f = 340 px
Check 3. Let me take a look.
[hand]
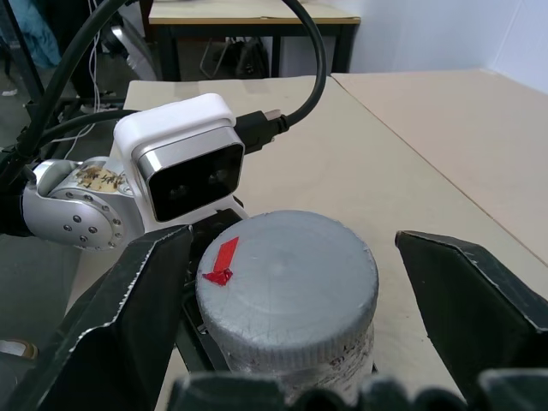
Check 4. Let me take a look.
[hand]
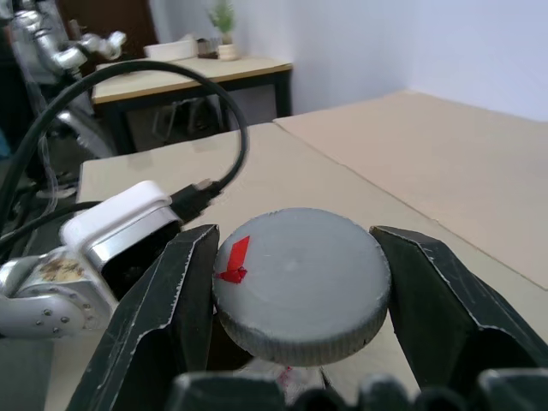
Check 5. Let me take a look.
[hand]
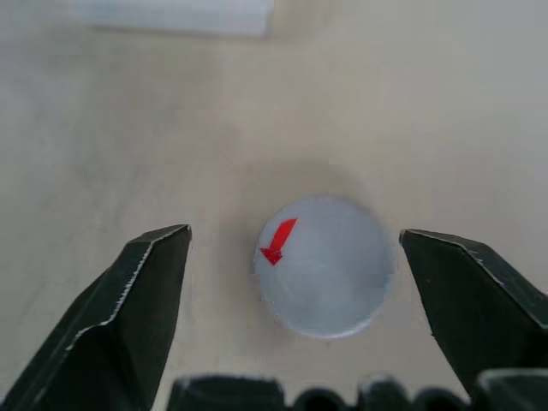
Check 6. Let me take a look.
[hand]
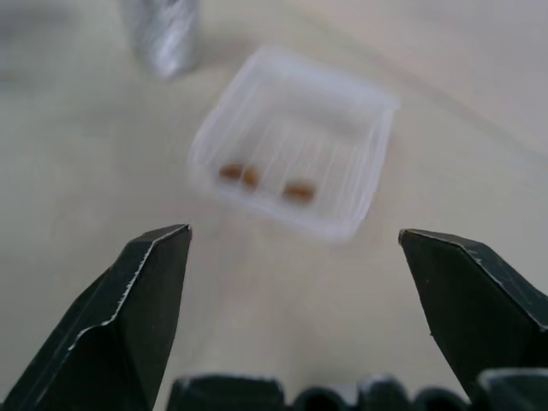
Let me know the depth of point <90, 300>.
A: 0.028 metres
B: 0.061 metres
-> B
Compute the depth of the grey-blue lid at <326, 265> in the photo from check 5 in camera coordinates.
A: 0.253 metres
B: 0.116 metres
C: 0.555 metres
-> B
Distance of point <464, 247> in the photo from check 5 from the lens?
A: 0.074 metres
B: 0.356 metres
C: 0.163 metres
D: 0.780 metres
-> A
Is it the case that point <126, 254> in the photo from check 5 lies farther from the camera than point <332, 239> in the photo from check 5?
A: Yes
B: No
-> B
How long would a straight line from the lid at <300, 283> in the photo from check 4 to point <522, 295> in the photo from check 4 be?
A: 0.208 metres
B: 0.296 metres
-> B
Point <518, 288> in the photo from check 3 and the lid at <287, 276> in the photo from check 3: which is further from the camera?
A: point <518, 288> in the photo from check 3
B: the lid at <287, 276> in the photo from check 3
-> B
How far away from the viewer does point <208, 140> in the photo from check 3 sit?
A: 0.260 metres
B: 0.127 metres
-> B
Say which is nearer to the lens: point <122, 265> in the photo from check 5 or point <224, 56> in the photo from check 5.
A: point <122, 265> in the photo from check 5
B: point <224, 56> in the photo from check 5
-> A
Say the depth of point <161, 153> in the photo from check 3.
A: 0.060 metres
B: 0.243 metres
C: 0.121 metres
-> C
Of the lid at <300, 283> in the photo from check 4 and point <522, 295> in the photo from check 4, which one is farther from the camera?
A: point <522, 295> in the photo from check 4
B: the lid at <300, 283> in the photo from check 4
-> A
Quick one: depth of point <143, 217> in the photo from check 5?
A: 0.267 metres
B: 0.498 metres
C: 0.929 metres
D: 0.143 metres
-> D
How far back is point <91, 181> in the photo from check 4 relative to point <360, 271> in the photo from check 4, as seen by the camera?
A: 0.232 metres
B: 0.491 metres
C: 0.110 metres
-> B
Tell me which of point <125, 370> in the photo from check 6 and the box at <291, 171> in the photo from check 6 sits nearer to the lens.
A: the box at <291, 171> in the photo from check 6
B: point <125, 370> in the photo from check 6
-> B
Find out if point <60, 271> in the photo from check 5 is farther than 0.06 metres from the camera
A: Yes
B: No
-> A
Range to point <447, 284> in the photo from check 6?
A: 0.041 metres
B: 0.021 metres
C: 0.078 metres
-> C
